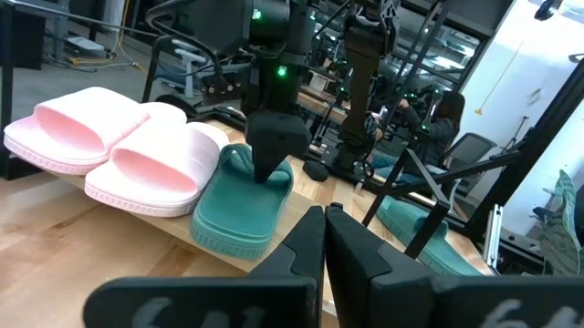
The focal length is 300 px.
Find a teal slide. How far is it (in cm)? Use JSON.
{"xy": [240, 206], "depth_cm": 29.9}
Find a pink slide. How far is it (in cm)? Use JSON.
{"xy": [151, 180], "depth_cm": 29.0}
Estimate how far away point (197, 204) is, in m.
0.28
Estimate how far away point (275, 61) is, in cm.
29.6
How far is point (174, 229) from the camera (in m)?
0.29
